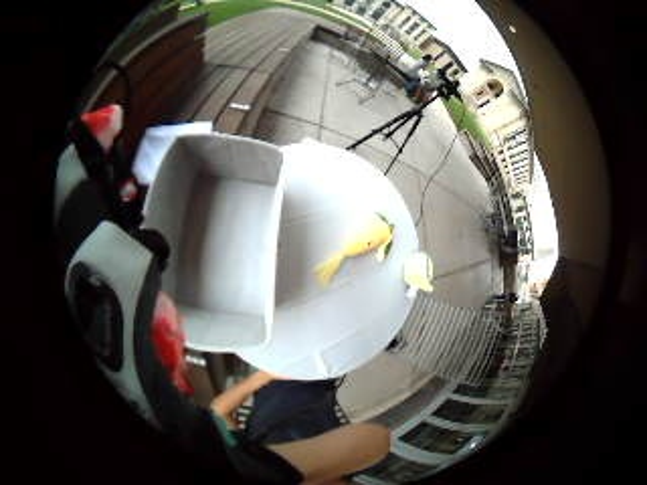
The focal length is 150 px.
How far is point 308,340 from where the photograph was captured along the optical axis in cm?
38.8

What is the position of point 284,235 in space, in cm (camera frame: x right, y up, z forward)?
(-12.0, -0.5, 40.2)

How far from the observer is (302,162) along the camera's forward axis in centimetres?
43.9

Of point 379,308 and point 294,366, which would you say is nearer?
point 294,366

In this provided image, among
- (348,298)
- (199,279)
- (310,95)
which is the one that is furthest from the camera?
(310,95)

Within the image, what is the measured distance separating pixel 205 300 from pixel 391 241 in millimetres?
590

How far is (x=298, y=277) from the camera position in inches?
15.85

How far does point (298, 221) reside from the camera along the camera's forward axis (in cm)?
42.1

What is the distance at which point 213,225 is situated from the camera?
0.322 meters

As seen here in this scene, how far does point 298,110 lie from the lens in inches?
56.48

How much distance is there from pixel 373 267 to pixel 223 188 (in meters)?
0.515

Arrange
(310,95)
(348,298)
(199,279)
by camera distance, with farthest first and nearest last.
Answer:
(310,95) > (348,298) > (199,279)

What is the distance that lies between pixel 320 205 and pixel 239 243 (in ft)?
0.814

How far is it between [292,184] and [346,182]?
0.178 meters

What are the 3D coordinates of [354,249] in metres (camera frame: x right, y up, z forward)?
(0.079, -0.048, 0.455)

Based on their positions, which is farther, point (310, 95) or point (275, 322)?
point (310, 95)

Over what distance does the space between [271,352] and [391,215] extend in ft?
1.988

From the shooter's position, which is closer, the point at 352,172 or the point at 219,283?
the point at 219,283

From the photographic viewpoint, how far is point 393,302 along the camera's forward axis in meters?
0.523

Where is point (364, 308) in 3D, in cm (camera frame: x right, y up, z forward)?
(12.2, -25.0, 47.1)

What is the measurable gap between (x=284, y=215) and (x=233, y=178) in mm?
175

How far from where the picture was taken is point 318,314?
410 mm

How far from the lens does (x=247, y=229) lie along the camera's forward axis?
1.179 feet
